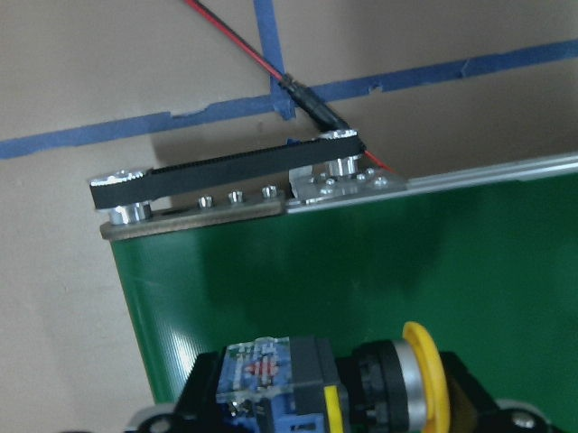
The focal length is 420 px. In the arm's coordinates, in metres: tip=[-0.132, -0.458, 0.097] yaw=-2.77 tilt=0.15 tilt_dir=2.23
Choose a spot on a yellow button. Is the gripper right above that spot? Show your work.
Yellow button: at (336, 377)
Where the gripper would land: (316, 328)
Gap right in the picture ≈ 0.000 m
Gap up in the picture ≈ 0.017 m (measured parallel to the ground, though from here the point appears below the landing spot)
Picture right, in the arm's axes = (cos(yaw), sin(yaw)) = (cos(-2.77), sin(-2.77)) = (-0.932, -0.363)
Picture up, in the arm's axes = (-sin(yaw), cos(yaw)) = (0.363, -0.932)
Move = gap right × picture right + gap up × picture up = 0.000 × (-0.932, -0.363) + 0.017 × (0.363, -0.932) = (0.006, -0.016) m
Target = tip + move = (-0.132, -0.458) + (0.006, -0.016) = (-0.126, -0.474) m
Distance to move = √(0.006² + (-0.016)²) = 0.017 m
Lined up (within 0.02 m)? 0.017 < 0.02, so yes
